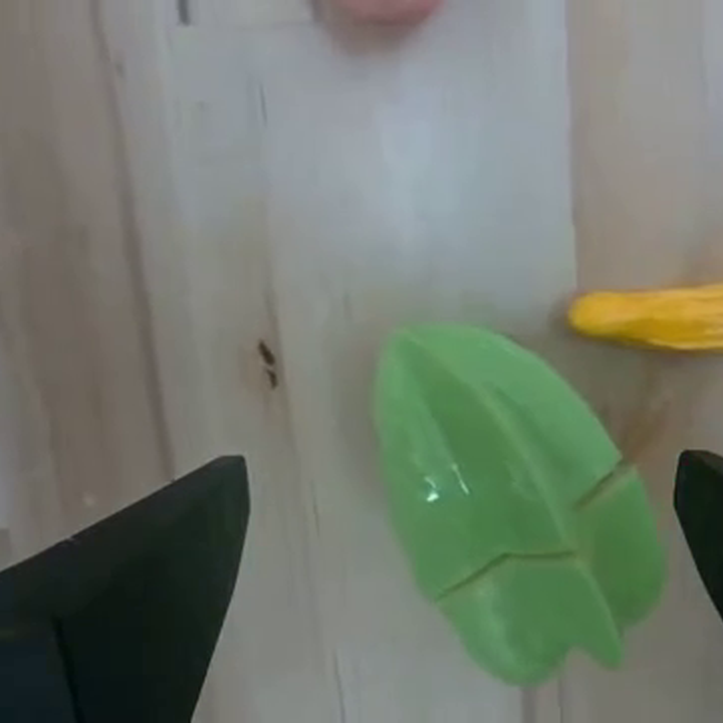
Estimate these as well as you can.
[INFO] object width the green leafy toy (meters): 0.051
